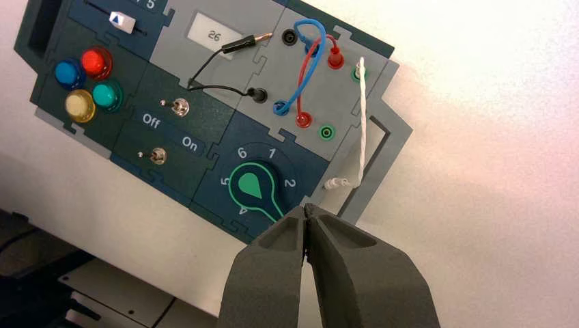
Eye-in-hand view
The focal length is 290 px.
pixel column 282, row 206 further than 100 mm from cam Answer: yes
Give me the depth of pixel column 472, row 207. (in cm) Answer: 31.9 cm from the camera.
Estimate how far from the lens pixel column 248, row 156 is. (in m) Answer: About 0.276 m from the camera.
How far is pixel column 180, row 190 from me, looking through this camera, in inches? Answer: 11.5 in, roughly.
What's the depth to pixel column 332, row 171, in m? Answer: Estimated at 0.264 m.
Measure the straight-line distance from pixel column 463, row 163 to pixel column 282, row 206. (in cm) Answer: Around 20.7 cm.
